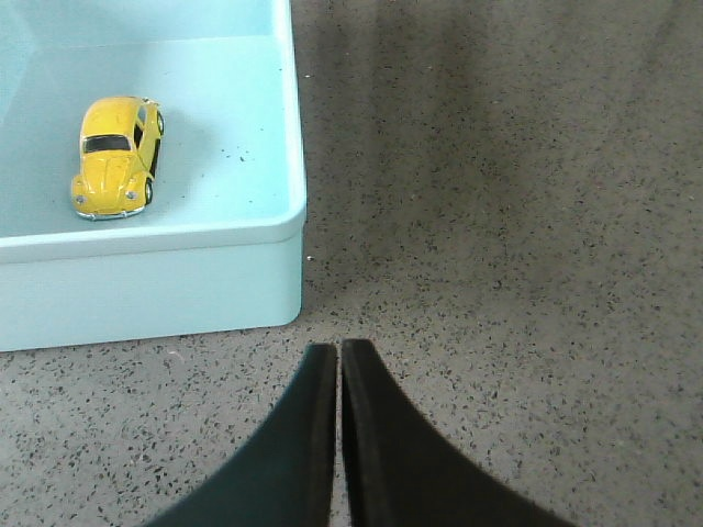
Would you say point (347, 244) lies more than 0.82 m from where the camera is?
No
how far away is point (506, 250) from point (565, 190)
About 7.1 cm
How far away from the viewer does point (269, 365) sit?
About 29.2 cm
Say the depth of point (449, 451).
About 7.3 cm
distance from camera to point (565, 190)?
About 37.0 cm
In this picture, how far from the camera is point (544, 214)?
About 35.7 cm
